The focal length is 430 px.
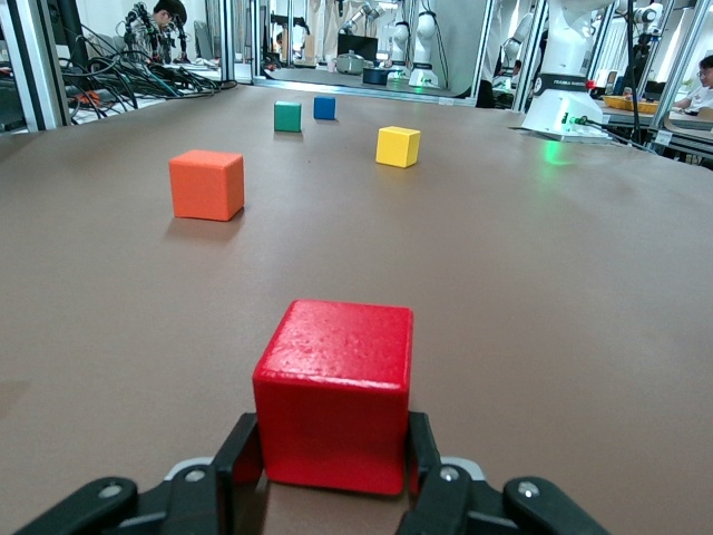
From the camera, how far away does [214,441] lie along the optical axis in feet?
0.549

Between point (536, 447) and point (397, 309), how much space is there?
3.33 inches

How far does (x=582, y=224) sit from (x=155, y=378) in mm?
446

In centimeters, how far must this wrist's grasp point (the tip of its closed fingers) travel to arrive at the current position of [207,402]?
5.9

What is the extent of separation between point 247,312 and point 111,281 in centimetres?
9.3

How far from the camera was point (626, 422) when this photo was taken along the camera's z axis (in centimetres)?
19.8

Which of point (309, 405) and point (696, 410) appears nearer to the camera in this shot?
point (309, 405)

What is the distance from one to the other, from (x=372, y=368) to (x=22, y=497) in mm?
122

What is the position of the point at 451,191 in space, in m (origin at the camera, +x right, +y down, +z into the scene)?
(0.116, -0.103, 0.546)

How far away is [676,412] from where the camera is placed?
0.208 m

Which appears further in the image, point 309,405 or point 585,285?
point 585,285

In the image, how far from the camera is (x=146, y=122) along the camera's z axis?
0.791 metres

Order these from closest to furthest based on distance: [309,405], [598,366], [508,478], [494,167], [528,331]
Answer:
[309,405], [508,478], [598,366], [528,331], [494,167]

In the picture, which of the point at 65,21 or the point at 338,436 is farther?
the point at 65,21

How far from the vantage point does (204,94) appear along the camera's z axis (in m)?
1.300

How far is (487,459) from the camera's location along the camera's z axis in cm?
17.2

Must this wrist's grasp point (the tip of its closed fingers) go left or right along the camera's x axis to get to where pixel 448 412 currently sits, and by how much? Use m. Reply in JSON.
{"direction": "right", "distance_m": 0.050}

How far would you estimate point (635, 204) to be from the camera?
0.575m

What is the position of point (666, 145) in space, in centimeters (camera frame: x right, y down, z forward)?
(129.2, -53.4, 180.2)

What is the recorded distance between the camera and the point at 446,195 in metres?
0.527

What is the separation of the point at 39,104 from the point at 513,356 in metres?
0.711

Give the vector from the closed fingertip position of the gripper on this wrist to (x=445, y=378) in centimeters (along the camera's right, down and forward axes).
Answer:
(5.3, -0.9, 5.1)

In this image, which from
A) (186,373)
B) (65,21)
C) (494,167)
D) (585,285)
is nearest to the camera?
(186,373)

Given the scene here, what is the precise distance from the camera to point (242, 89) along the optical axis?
5.118 feet

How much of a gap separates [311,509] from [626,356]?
0.660ft

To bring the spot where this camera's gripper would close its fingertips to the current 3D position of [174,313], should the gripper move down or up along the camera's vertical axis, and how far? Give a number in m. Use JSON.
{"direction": "up", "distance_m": 0.039}

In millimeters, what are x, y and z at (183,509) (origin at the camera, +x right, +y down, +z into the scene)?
(-39, 53, 95)
